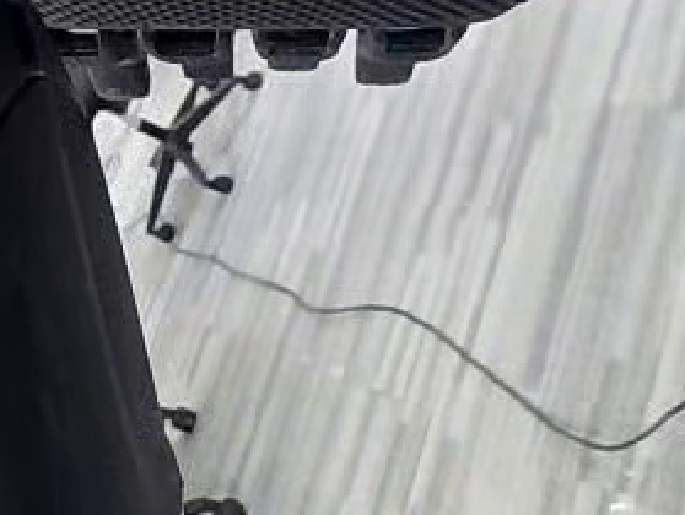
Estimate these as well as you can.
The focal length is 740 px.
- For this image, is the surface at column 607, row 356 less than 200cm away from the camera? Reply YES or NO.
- YES
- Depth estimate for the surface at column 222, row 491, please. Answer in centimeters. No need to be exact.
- ~150cm
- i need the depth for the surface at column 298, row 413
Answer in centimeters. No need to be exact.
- ~141cm
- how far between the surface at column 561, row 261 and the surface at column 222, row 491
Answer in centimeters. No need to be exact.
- ~81cm
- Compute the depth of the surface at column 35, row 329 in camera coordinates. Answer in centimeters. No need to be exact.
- ~5cm
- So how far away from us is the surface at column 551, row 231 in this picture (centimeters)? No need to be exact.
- ~112cm
